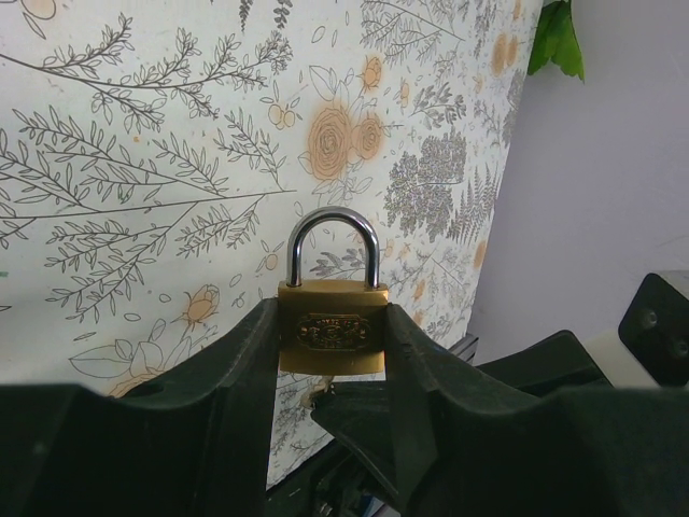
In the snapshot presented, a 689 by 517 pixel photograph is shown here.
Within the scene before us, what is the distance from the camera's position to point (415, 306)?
41.9 cm

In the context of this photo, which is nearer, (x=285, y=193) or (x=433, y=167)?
(x=285, y=193)

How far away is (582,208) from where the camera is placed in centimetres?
52.4

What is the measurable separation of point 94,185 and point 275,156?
0.295 ft

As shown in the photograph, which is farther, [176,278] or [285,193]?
[285,193]

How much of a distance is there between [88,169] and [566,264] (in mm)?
556

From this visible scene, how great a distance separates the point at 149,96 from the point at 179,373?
4.67 inches

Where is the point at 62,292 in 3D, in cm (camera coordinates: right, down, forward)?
(-9.7, 1.1, 14.8)

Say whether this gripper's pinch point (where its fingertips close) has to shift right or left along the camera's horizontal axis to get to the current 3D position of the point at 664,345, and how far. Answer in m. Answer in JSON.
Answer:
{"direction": "right", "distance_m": 0.143}

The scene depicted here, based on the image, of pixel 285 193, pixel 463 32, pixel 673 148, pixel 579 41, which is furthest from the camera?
pixel 579 41

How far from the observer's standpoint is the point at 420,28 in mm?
291

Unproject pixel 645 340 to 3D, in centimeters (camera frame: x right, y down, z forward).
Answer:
(14.0, 3.5, 18.8)

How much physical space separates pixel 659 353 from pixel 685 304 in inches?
1.06

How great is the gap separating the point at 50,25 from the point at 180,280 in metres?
0.102

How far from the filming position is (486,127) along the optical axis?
44.8 centimetres

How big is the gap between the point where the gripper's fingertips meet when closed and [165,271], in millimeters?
79

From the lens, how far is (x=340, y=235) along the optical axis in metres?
0.280

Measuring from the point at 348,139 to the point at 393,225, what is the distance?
98 millimetres

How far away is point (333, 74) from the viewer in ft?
0.760

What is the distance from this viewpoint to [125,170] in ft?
0.507

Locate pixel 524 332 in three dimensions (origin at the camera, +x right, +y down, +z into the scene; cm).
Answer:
(26.4, 9.8, 58.9)

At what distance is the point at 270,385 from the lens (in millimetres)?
79

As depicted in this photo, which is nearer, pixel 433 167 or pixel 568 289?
pixel 433 167

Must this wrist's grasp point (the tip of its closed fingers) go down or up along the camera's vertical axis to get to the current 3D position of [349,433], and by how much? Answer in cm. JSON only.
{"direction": "down", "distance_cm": 5.0}

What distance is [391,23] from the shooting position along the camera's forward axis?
10.32 inches

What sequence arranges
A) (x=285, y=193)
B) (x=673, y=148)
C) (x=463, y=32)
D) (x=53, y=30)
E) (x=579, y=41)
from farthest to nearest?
(x=579, y=41)
(x=673, y=148)
(x=463, y=32)
(x=285, y=193)
(x=53, y=30)

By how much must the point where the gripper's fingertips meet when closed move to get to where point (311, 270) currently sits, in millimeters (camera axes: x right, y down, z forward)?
(-14, -13, 115)
